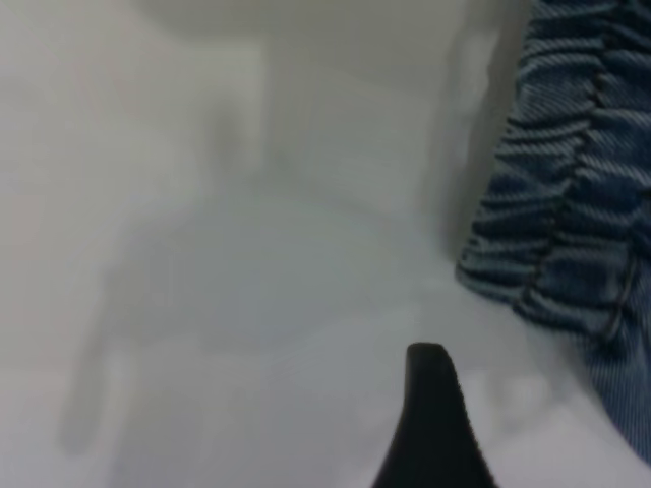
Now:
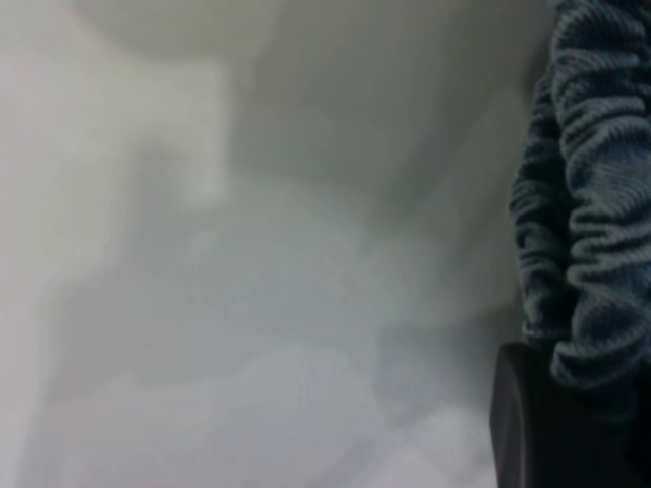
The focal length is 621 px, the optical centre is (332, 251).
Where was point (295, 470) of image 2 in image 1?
[354, 365]
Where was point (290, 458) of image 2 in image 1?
[349, 353]
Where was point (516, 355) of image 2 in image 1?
on the gripper
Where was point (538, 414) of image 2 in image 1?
on the gripper
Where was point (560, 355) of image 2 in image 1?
on the gripper
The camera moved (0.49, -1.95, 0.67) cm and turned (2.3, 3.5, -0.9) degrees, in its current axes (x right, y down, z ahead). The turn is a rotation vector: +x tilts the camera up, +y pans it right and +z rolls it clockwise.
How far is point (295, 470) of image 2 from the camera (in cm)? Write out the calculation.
Match in image 1: (354, 365)
Lens distortion: small
Without the rotation = (354, 365) rotated by (-2.3, -3.5, 0.9) degrees = (314, 391)
Shift in y = 391 - 470 = -79 px
Pixels from centre = 391 - 251 = 140 px
Depth = (focal length · move down - pixels from centre · move ahead) / shift = (621 · (-1.95) - 140 · 0.67) / (-79) = (-1210.95 - 93.8) / (-79) = -1304.75 / (-79) = 16.5 cm
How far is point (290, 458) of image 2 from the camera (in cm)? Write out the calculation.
Match in image 1: (349, 353)
Lens distortion: small
Without the rotation = (349, 353) rotated by (-2.3, -3.5, 0.9) degrees = (309, 379)
Shift in y = 379 - 458 = -79 px
Pixels from centre = 379 - 251 = 128 px
Depth = (focal length · move down - pixels from centre · move ahead) / shift = (621 · (-1.95) - 128 · 0.67) / (-79) = (-1210.95 - 85.76) / (-79) = -1296.71 / (-79) = 16.4 cm
